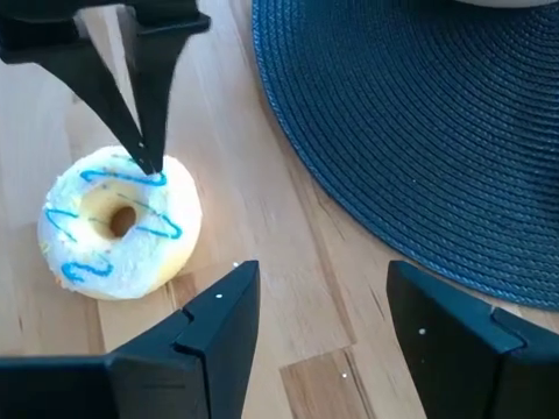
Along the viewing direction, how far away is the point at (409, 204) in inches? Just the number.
8.4
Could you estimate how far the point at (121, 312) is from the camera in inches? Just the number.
8.5
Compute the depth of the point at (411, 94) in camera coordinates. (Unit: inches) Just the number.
8.9
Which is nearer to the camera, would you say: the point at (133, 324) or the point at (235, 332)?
point at (235, 332)
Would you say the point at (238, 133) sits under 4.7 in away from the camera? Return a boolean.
false
